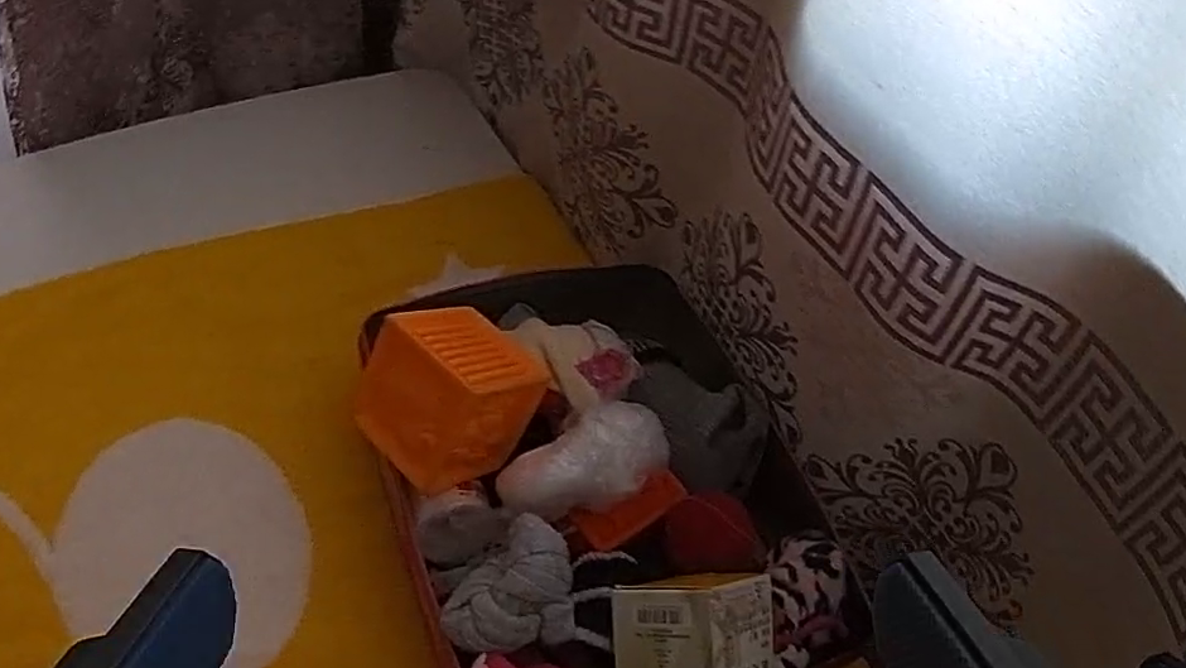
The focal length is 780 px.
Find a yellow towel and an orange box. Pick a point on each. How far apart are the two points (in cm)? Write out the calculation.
Yellow towel: at (88, 431), depth ≈ 37.1 cm
Orange box: at (447, 402), depth ≈ 29.2 cm
Gap in the image plane ≈ 21.8 cm
Depth gap = 37.1 - 29.2 = 7.9 cm
Straight-line distance = √(gap in the image plane² + depth gap²) = √(21.8² + 7.9²) = 23.2 cm
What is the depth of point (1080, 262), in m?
0.22
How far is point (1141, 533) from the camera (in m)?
0.22
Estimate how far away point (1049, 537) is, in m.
0.26
